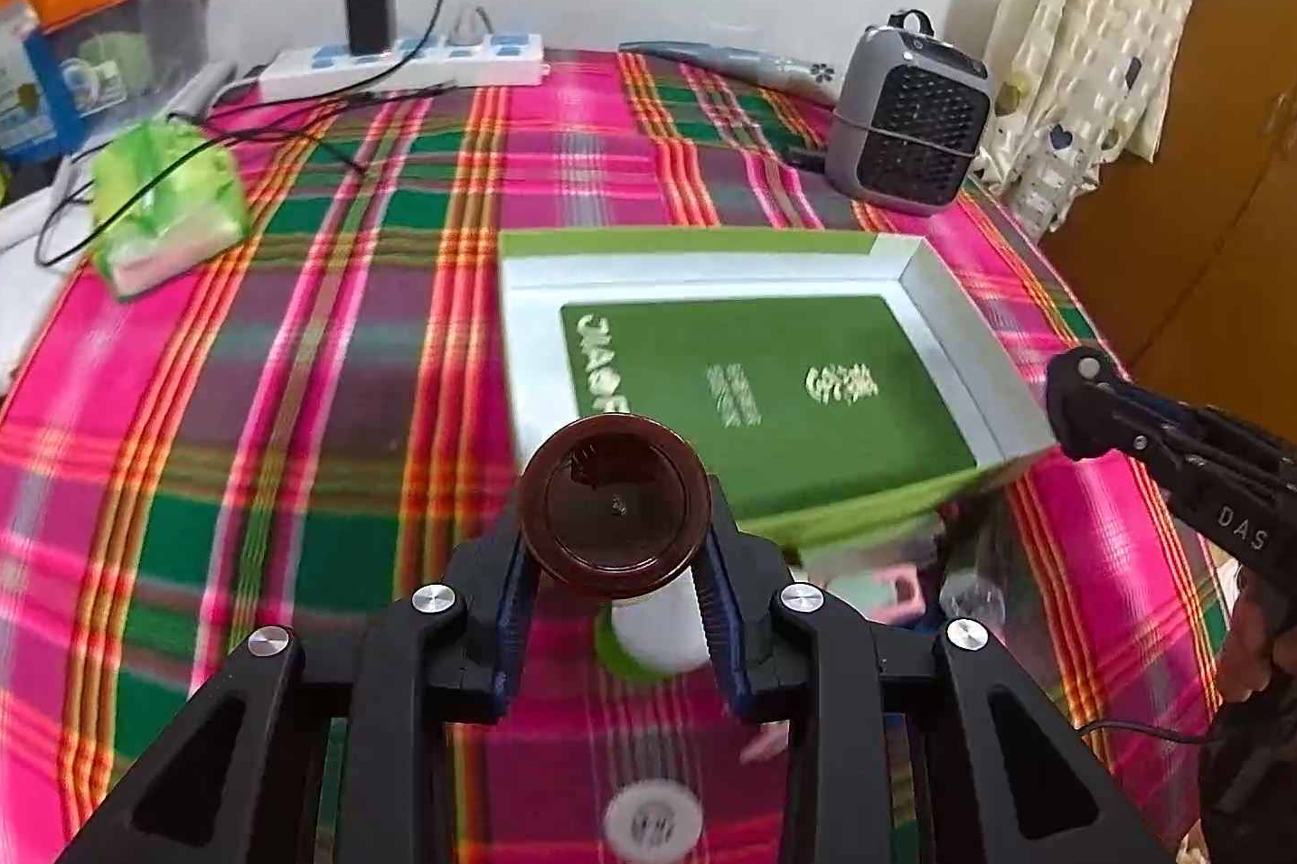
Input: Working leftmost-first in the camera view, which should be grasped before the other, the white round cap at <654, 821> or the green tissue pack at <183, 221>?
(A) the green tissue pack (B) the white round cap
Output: (A) the green tissue pack
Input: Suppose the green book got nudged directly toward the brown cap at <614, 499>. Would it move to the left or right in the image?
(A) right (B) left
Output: (B) left
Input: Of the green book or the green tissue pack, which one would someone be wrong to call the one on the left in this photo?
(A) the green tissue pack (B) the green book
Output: (B) the green book
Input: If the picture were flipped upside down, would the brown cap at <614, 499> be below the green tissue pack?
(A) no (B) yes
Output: (A) no
